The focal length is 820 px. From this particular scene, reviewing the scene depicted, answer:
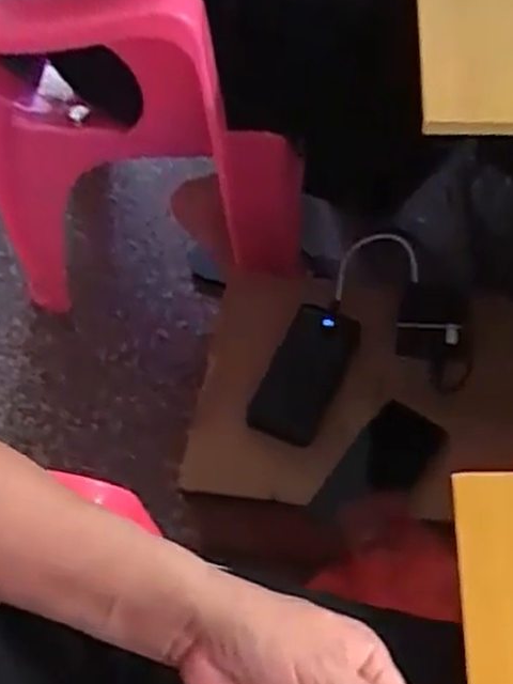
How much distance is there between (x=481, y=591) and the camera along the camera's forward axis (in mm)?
475

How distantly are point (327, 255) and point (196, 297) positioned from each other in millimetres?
210

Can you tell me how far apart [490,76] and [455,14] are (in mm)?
153

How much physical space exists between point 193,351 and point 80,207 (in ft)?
1.073

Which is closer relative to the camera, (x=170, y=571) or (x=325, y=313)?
(x=170, y=571)

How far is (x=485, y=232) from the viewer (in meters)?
1.343

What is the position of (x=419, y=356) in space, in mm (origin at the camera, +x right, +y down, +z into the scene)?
(180, 20, 893)

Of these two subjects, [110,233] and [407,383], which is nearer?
[407,383]

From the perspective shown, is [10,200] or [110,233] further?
[110,233]

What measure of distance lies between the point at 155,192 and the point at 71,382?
0.309 meters

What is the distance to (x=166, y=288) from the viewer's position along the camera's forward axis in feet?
3.936

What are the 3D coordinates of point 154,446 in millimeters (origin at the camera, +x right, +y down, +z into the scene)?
(-133, 141, 1071)

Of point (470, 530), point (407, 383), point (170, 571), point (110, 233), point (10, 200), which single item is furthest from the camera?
point (110, 233)

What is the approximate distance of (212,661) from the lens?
36.3 centimetres

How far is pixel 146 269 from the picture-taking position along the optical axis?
1.224 metres

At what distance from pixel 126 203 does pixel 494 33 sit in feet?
1.879

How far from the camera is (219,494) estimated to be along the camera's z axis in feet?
2.727

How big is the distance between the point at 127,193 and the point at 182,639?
39.18 inches

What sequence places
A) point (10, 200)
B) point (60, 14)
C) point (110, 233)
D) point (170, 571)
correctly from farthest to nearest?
point (110, 233) > point (10, 200) > point (60, 14) > point (170, 571)

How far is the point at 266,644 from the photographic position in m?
0.353

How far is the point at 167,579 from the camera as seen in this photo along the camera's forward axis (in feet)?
1.230

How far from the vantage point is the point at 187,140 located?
0.868 m

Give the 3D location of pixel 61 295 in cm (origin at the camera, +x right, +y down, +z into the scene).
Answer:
(-28.0, -5.9, 122.4)
